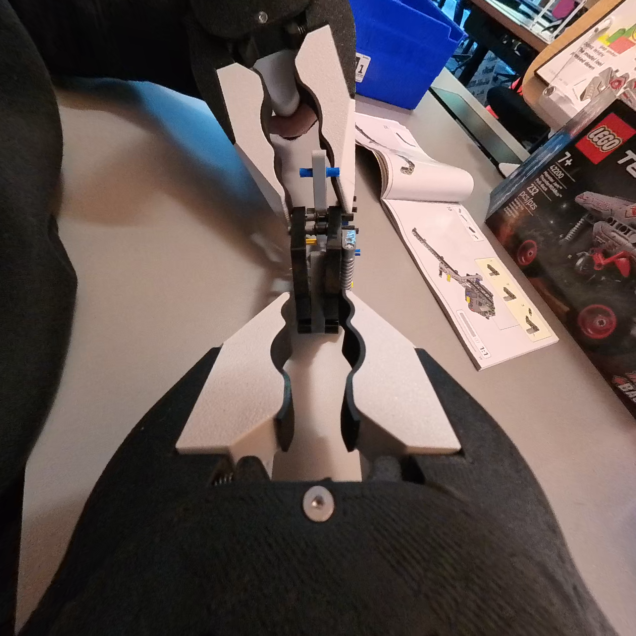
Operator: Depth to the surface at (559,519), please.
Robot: It's 0.177 m away.
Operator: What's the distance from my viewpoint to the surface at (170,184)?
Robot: About 0.209 m from the camera.
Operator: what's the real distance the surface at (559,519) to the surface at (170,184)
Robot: Straight line: 0.366 m.
